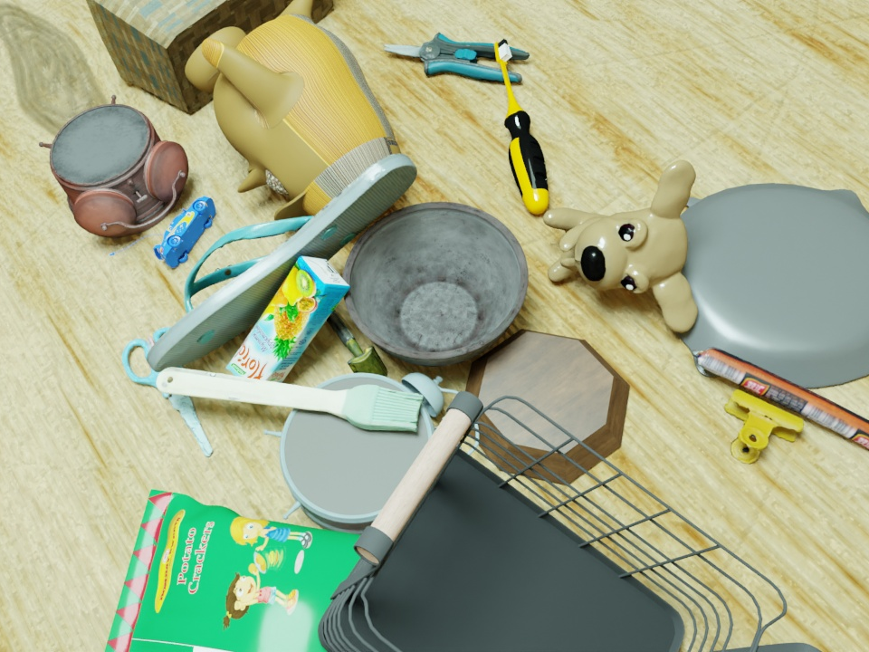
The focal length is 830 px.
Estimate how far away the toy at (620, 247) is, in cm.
66.1
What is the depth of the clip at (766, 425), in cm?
60.3
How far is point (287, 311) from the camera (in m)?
0.650
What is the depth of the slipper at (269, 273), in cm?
68.1
